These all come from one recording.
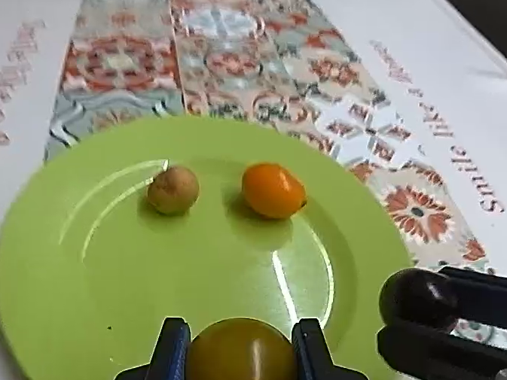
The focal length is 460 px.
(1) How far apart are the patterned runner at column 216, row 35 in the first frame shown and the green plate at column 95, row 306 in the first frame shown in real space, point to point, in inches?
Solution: 12.6
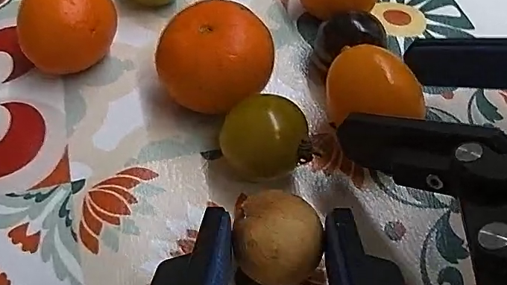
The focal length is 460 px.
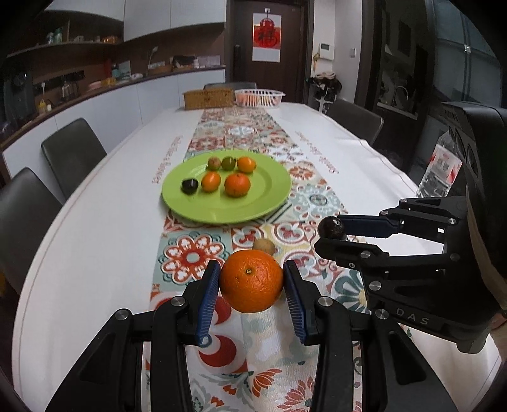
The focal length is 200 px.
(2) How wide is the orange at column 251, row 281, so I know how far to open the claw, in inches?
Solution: 1.5
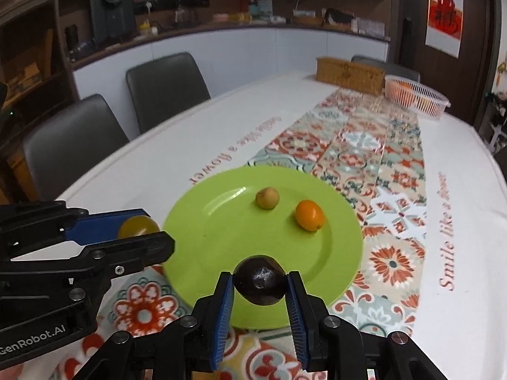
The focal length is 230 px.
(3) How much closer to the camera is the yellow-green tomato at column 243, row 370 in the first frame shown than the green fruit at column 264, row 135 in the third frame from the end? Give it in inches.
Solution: 1.3
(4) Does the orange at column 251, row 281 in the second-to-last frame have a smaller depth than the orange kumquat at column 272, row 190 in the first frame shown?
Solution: yes
